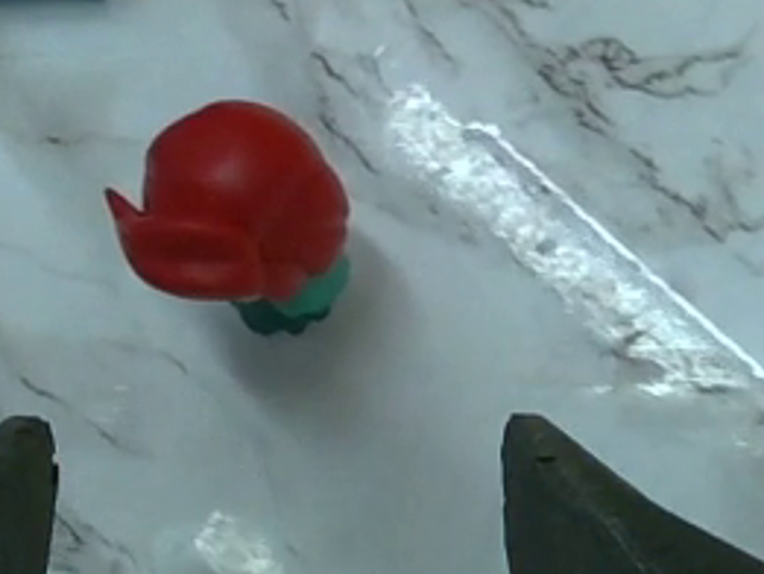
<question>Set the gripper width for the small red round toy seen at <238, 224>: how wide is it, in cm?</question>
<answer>Close to 3.3 centimetres.</answer>
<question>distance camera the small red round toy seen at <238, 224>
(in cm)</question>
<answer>17.8 centimetres.</answer>
